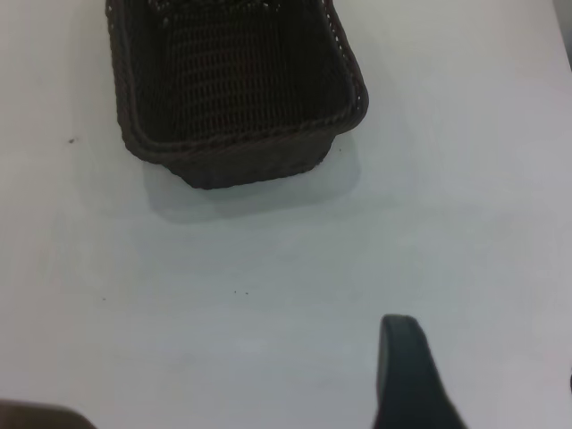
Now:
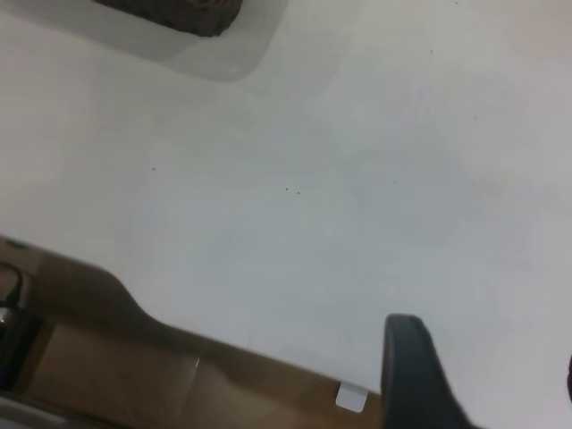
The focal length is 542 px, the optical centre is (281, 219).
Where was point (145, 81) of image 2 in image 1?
[86, 221]
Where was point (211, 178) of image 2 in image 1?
[161, 296]
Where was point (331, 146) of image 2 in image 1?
[268, 246]
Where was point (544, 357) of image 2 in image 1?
[506, 403]
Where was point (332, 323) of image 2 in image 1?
[301, 413]
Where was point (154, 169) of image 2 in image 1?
[104, 299]
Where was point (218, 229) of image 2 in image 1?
[175, 343]
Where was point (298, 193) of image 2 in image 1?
[246, 294]
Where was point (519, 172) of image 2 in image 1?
[439, 239]
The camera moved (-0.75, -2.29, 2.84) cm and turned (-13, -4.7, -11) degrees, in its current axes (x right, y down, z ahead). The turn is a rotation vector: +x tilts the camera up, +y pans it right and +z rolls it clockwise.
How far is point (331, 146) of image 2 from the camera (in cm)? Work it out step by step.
In image 1: (268, 246)
Lens distortion: small
With the camera's turn undone = (268, 246) rotated by (13, 4.7, 11) degrees = (320, 124)
Parallax in y = 124 - 146 = -22 px
Pixels from centre = 124 - 219 = -95 px
Depth = (focal length * move down - pixels from centre * move ahead) / parallax = (542 * (-2.29) - (-95) * 2.84) / (-22) = (-1241.18 - (-269.8)) / (-22) = -971.38 / (-22) = 44.2 cm
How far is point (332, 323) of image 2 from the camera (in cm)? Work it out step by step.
In image 1: (301, 413)
Lens distortion: small
With the camera's turn undone = (301, 413) rotated by (13, 4.7, 11) degrees = (319, 288)
Parallax in y = 288 - 323 = -35 px
Pixels from centre = 288 - 219 = 69 px
Depth = (focal length * move down - pixels from centre * move ahead) / parallax = (542 * (-2.29) - 69 * 2.84) / (-35) = (-1241.18 - 195.96) / (-35) = -1437.14 / (-35) = 41.1 cm
